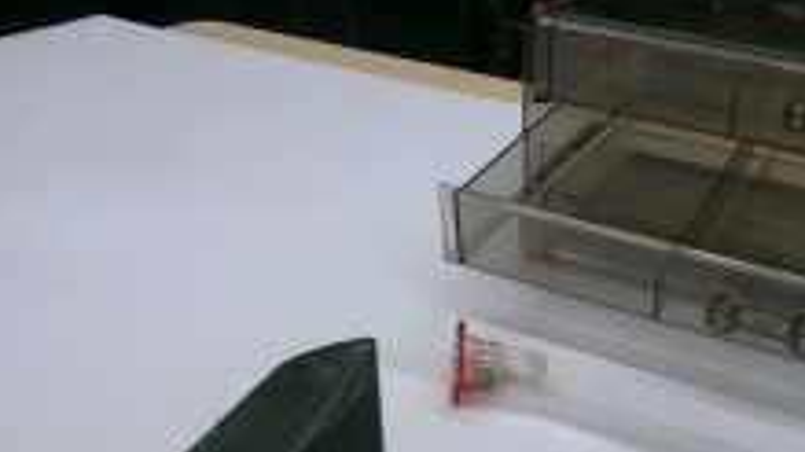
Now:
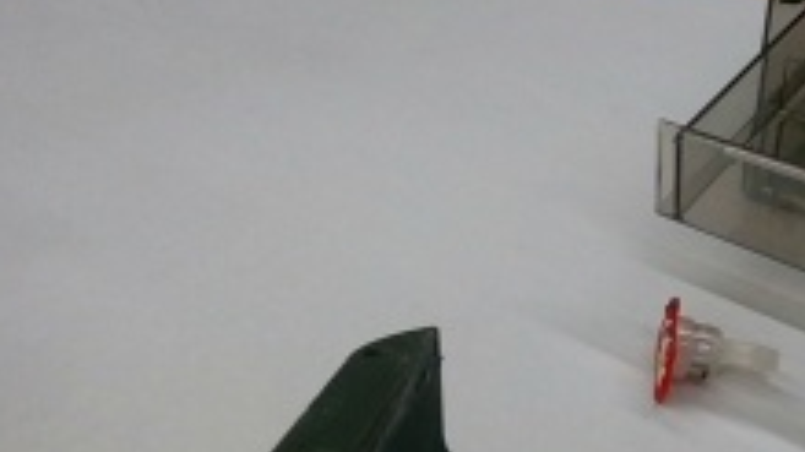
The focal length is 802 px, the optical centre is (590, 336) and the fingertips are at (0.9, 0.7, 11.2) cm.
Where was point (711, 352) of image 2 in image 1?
[492, 360]
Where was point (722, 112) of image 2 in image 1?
[492, 177]
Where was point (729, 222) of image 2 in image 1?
[500, 260]
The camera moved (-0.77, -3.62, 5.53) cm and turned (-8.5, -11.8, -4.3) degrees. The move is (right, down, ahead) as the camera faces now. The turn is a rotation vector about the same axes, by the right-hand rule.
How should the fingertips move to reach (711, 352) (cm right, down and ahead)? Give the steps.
In image 1: (492, 360)
Lens distortion: small
Without the rotation = (492, 360) rotated by (8.5, 11.8, 4.3) degrees = (661, 239)
Disparity in y = 239 - 352 = -113 px
Pixels from centre = 239 - 336 = -97 px
Depth = (focal length * move down - pixels from centre * move ahead) / disparity = (802 * (-3.62) - (-97) * 5.53) / (-113) = (-2903.24 - (-536.41)) / (-113) = -2366.83 / (-113) = 20.9 cm
Right of the camera = (x - centre x) * depth / focal length = (711 - 590) * 20.9 / 802 = 3.2 cm
Down from the camera = (y - centre y) * depth / focal length = (352 - 336) * 20.9 / 802 = 0.4 cm
From the fingertips = (right, down, depth) - fingertips = (3.2, 0.4, 20.9) - (0.9, 0.7, 11.2) = (2.3, -0.3, 9.7) cm
Between the fingers? no
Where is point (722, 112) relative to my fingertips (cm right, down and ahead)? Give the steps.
In image 1: (492, 177)
Lens distortion: small
Without the rotation = (492, 177) rotated by (8.5, 11.8, 4.3) degrees = (675, 48)
Disparity in y = 48 - 112 = -64 px
Pixels from centre = 48 - 336 = -288 px
Depth = (focal length * move down - pixels from centre * move ahead) / disparity = (802 * (-3.62) - (-288) * 5.53) / (-64) = (-2903.24 - (-1592.64)) / (-64) = -1310.6 / (-64) = 20.5 cm
Right of the camera = (x - centre x) * depth / focal length = (722 - 590) * 20.5 / 802 = 3.4 cm
Down from the camera = (y - centre y) * depth / focal length = (112 - 336) * 20.5 / 802 = -5.7 cm
From the fingertips = (right, down, depth) - fingertips = (3.4, -5.7, 20.5) - (0.9, 0.7, 11.2) = (2.5, -6.4, 9.3) cm
Between the fingers? no
